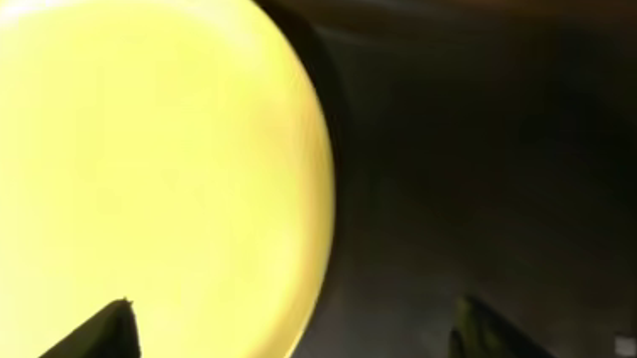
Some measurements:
The image puts the yellow plate near x=53, y=166 at a depth of twenty centimetres.
The segment joining the yellow plate near x=53, y=166 and the spot at x=58, y=316 has a length of six centimetres.
A string stretched from the spot at x=313, y=7 to the spot at x=445, y=313 would measure twelve centimetres.
The image puts the spot at x=614, y=220 at a depth of nineteen centimetres.
The spot at x=281, y=144 sits nineteen centimetres from the camera.
